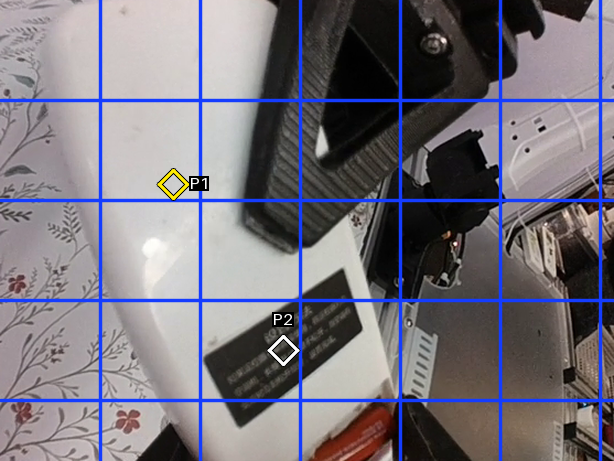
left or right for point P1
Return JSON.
{"answer": "left"}
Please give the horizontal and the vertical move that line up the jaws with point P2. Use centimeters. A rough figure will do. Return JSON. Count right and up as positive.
{"right_cm": 0, "up_cm": 4}
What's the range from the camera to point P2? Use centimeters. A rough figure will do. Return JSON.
{"answer_cm": 7}
